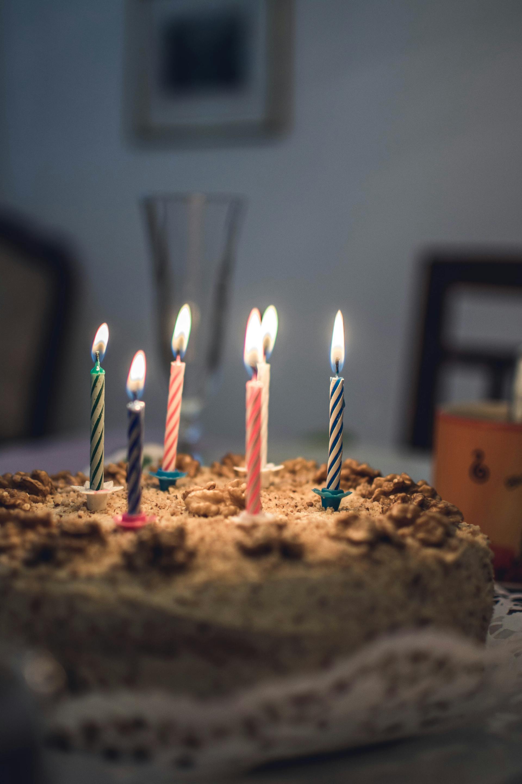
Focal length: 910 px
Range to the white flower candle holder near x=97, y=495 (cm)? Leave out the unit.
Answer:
36.5
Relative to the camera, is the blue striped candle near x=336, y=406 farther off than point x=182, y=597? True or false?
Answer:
true
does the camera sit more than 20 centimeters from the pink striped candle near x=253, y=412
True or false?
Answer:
true
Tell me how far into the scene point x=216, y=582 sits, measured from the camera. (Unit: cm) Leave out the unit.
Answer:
30.4
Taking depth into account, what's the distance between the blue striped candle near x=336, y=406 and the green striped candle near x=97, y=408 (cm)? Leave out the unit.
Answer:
9.5
